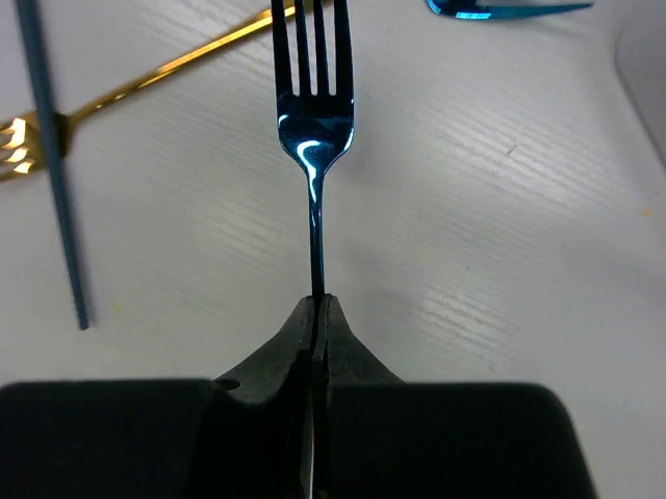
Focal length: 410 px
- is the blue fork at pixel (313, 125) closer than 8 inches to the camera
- yes
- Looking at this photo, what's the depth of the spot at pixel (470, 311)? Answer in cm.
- 18.2 centimeters
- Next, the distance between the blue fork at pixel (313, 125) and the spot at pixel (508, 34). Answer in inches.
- 3.3 inches
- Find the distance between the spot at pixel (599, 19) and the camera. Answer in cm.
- 14.5 centimeters
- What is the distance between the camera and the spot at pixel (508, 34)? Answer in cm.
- 14.9 centimeters
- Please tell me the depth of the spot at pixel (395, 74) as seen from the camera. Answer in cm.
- 15.6 centimeters
